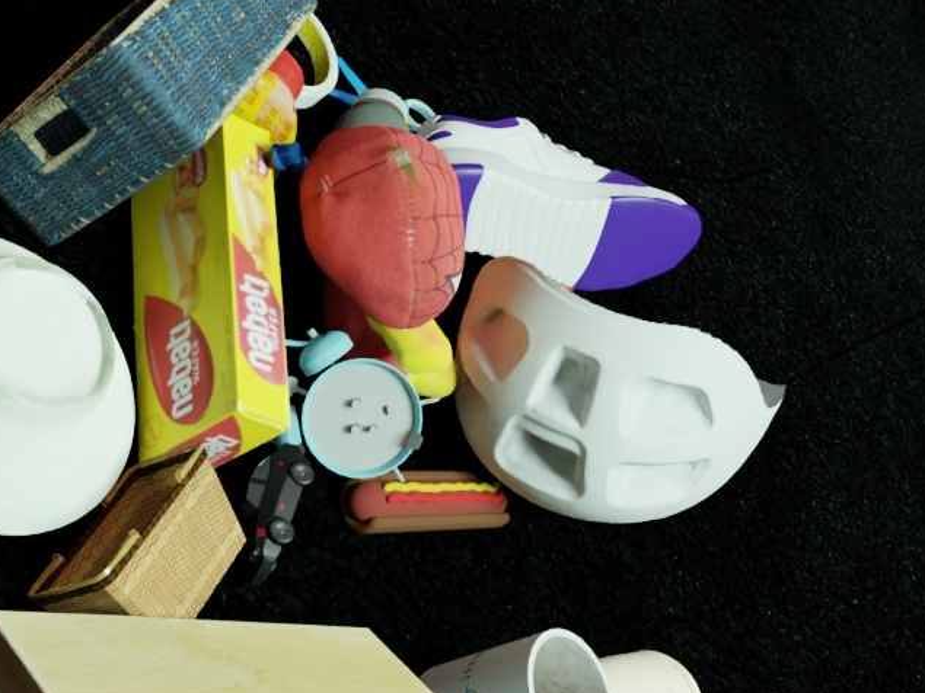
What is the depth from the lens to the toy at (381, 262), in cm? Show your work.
Edges: (394, 126), (425, 398)
True size across the view ≈ 17.3 cm
Apparent size = √((425 − 394)² + (398 − 126)²) = 274 px
Focal length ≈ 1340 px
Depth = focal length × true size / apparent size = 1340 × 17.3 / 274 = 84.6 cm
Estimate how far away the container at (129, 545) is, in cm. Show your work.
Edges: (198, 447), (53, 612)
True size across the view ≈ 11.6 cm
Apparent size = √((198 − 53)² + (612 − 447)²) = 220 px
Depth = focal length × true size / apparent size = 1340 × 11.6 / 220 = 70.7 cm
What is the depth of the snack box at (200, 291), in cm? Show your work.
Edges: (220, 126), (231, 460)
True size across the view ≈ 19.6 cm
Apparent size = √((231 − 220)² + (460 − 126)²) = 334 px
Depth = focal length × true size / apparent size = 1340 × 19.6 / 334 = 78.6 cm
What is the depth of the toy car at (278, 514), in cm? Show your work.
Edges: (298, 443), (249, 584)
True size across the view ≈ 8.8 cm
Apparent size = √((298 − 249)² + (584 − 443)²) = 149 px
Depth = focal length × true size / apparent size = 1340 × 8.8 / 149 = 79.1 cm
